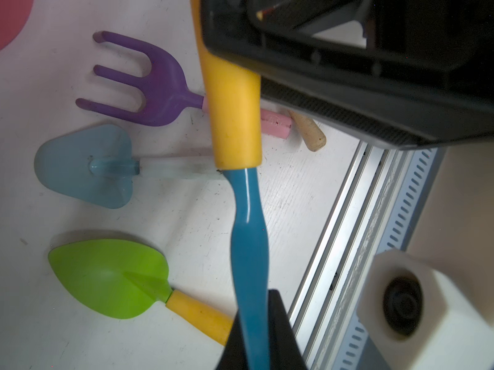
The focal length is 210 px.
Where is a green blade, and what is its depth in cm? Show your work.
Pixel: (113, 273)
Endpoints: (105, 239), (115, 318)
Span in the image = √((115 − 105)² + (318 − 239)²) = 80 px
Physical span ≈ 7.9 cm
Depth = focal length × physical span / span in the image = 210 × 7.9 / 80 = 20.7 cm
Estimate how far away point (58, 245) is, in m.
0.201
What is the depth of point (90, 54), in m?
0.206
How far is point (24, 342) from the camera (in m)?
0.194
